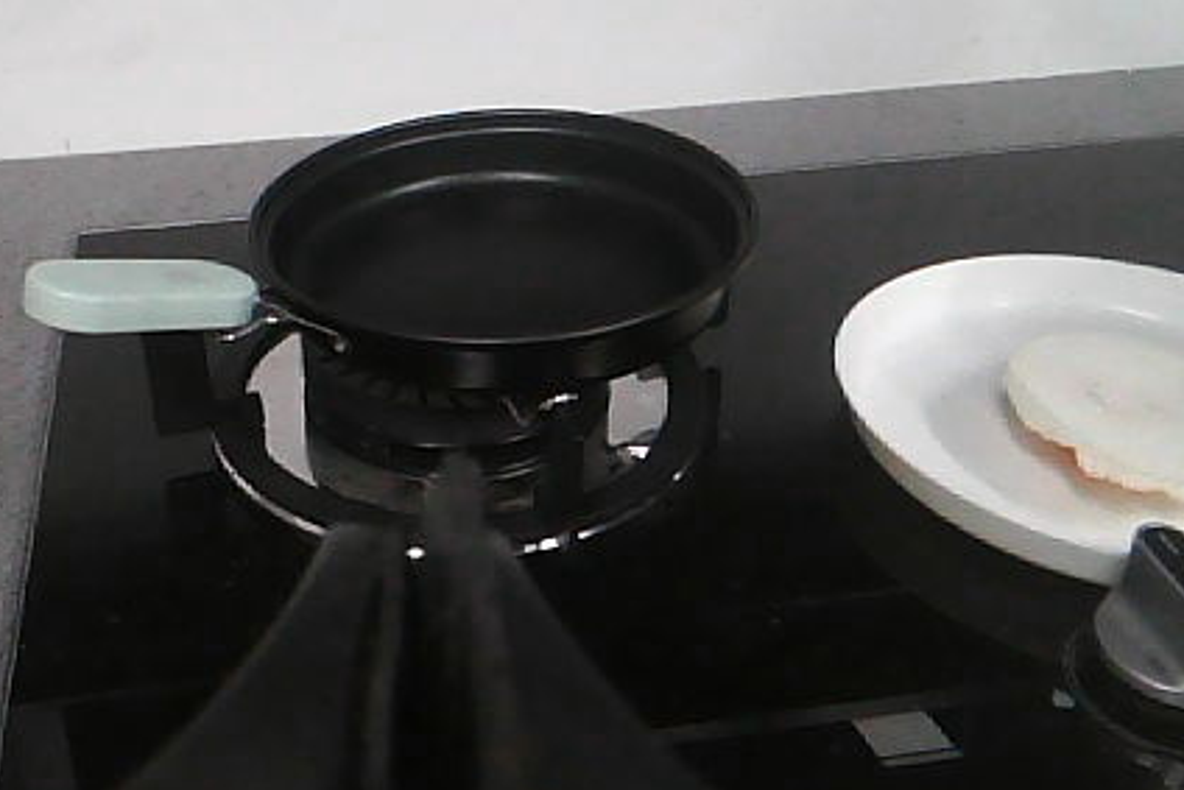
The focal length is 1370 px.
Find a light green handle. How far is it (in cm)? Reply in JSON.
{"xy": [71, 294], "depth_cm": 35.4}
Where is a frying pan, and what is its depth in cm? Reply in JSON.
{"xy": [473, 249], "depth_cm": 49.4}
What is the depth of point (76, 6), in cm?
67.8
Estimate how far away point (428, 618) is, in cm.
11.3
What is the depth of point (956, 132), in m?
0.721
